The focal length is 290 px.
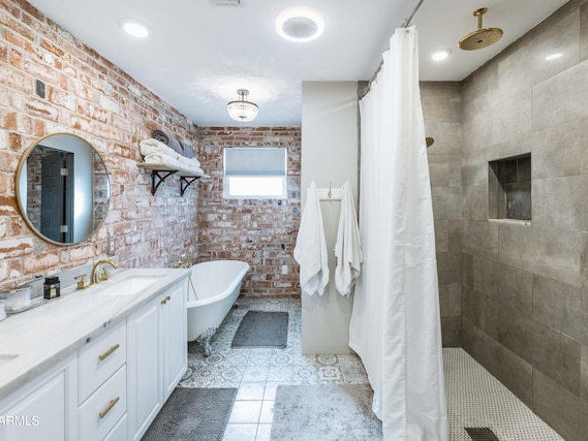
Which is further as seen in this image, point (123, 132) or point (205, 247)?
point (205, 247)

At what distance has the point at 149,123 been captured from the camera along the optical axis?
2.72 metres

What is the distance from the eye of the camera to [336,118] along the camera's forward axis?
256 cm

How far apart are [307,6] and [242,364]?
263cm

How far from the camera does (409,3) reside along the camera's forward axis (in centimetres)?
156

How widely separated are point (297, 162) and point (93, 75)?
2.50 m

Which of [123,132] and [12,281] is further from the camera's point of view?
[123,132]

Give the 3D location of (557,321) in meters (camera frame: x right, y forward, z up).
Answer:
(1.54, 1.66, -0.59)

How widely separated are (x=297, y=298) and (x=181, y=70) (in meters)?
3.04

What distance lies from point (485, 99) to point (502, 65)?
254 millimetres

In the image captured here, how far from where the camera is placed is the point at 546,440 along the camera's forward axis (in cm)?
163

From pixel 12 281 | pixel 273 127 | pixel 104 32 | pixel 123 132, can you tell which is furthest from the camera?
pixel 273 127

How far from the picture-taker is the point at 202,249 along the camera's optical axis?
4.12 m

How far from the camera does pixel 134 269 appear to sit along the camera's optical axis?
2326mm

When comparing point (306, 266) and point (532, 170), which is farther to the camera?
point (306, 266)

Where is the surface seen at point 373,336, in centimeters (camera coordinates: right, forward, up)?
(55, 197, -80)

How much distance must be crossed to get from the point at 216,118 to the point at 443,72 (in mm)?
2568

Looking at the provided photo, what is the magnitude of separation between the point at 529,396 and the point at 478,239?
112 centimetres

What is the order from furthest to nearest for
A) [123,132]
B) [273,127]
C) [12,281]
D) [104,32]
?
[273,127]
[123,132]
[104,32]
[12,281]

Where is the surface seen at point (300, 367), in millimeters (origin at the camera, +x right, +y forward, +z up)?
(52, 2402, -1233)

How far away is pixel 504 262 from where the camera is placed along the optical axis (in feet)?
6.88

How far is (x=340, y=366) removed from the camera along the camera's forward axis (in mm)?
2418

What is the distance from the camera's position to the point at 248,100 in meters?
2.98
